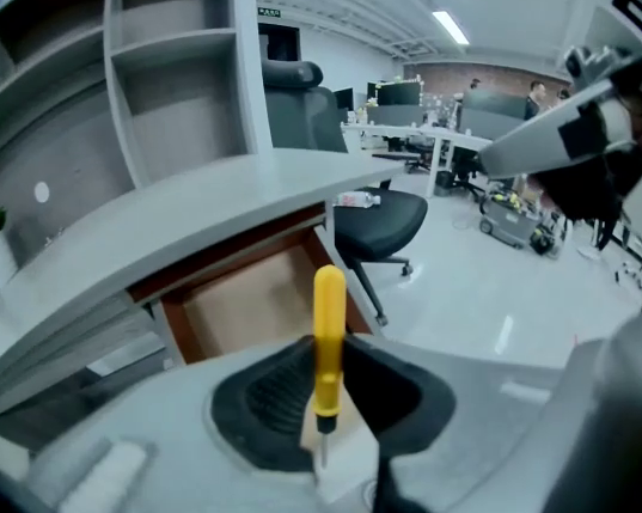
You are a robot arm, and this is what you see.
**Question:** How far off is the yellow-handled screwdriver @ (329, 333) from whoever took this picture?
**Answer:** 11.0 cm.

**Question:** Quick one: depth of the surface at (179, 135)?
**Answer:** 31.7 cm.

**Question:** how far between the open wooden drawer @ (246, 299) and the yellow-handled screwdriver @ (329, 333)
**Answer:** 13.7 cm.

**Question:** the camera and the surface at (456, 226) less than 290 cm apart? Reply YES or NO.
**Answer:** YES.

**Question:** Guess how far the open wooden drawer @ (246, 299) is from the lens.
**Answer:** 20.9 cm.

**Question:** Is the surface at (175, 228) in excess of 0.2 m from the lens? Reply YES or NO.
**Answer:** NO.

